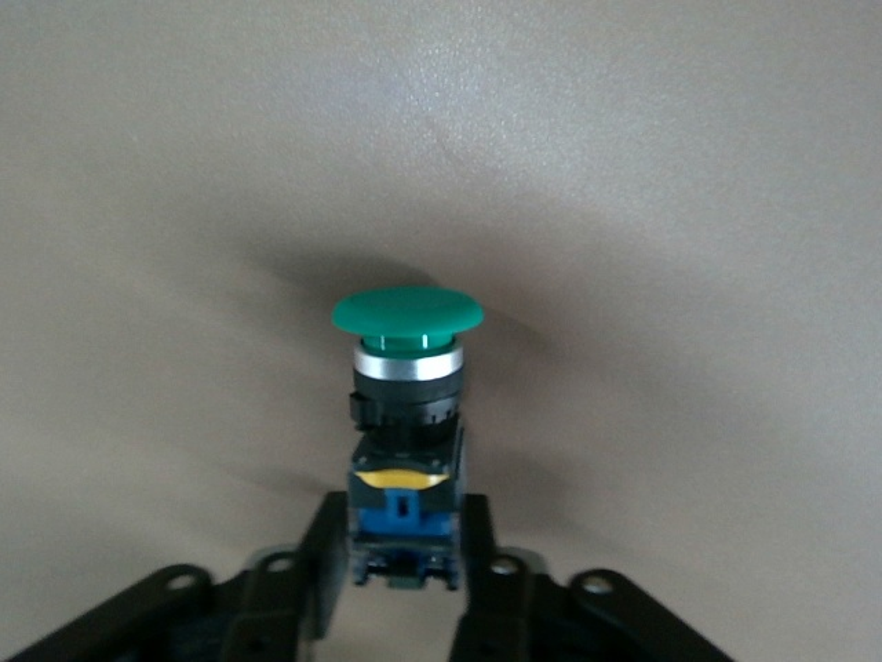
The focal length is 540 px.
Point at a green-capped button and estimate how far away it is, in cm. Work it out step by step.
Location: (396, 320)
Edge pixels: (332, 321), (481, 321)
Apparent size = 481 - 332 = 149 px
Physical size ~ 3.7 cm
Distance from the camera = focal length * physical size / apparent size = 540 * 3.7 / 149 = 13.4 cm
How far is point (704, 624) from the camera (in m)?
0.181
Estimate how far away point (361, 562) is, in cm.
13.4
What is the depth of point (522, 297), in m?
0.156
